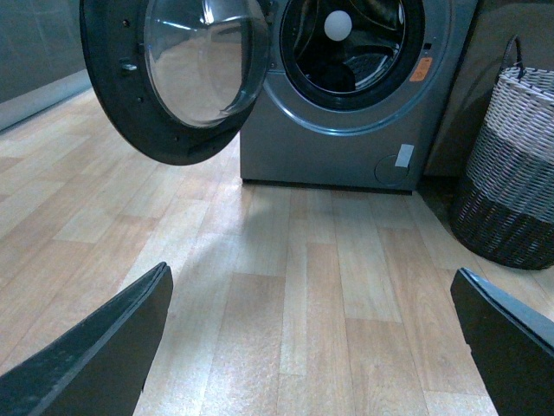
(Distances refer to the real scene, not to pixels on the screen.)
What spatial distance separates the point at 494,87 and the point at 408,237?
1.478 feet

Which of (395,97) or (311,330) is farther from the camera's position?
(395,97)

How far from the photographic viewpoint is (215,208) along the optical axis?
1068mm

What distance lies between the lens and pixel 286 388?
61.3cm

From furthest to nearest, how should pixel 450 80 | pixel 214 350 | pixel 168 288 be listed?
pixel 450 80, pixel 214 350, pixel 168 288

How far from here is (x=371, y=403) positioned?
59.8 centimetres

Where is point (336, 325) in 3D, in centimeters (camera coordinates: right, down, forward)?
(12.7, 23.9, 73.7)

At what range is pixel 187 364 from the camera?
63.9cm

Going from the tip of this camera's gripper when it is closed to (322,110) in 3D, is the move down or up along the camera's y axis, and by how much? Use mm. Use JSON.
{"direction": "up", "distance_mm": 310}

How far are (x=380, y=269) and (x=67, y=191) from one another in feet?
3.17

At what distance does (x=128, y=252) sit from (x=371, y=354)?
623 millimetres

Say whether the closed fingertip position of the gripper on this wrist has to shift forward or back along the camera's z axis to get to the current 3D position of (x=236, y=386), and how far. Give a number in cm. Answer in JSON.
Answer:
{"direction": "forward", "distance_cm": 51.0}

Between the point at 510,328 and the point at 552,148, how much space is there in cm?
87.8

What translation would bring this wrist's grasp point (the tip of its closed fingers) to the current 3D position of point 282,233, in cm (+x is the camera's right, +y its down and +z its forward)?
(0.7, 3.9, 88.7)

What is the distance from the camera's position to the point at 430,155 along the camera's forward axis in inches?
42.19

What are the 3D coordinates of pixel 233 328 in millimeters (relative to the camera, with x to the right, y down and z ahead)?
(-90, 238, 713)

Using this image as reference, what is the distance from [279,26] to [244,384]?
0.81 meters

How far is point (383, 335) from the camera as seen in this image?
0.72 metres

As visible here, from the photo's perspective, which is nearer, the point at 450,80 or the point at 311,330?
the point at 311,330

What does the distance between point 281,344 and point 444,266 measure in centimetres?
51.4

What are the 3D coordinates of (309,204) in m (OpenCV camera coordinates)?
(0.108, -0.030, 1.140)

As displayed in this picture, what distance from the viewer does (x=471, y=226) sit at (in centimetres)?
96.8

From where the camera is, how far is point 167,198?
1.09m

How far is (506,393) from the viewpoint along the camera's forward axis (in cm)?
8.2

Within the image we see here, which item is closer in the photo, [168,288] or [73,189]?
[168,288]

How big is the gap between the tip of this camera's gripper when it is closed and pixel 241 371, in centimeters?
60.5

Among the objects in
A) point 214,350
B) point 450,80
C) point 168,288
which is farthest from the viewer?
point 450,80
